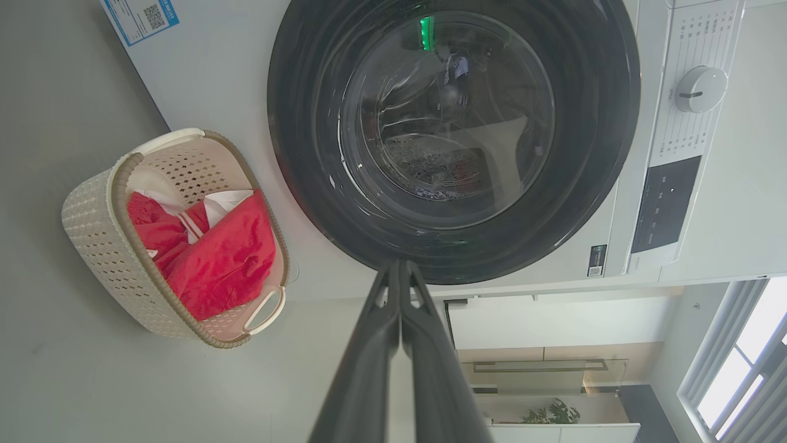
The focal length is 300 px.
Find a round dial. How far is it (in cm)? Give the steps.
Position in the image: (699, 90)
Edges: (697, 113), (704, 66)
Span in the image = sqrt((704 - 697)**2 + (113 - 66)**2) = 48 px
Real span ~ 5.2 cm
Depth = focal length * real span / span in the image = 300 * 5.2 / 48 = 32.5 cm
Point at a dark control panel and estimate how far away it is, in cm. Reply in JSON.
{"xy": [667, 202], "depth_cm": 41.4}
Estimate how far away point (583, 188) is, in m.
0.37
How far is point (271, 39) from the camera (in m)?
0.36
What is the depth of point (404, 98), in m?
0.43
